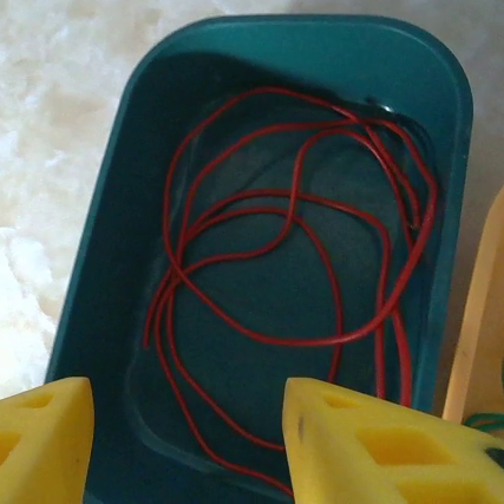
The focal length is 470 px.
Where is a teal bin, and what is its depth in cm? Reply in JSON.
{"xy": [103, 292], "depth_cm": 25.4}
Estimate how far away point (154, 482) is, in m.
0.218
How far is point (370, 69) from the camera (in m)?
0.238
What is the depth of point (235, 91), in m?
0.291
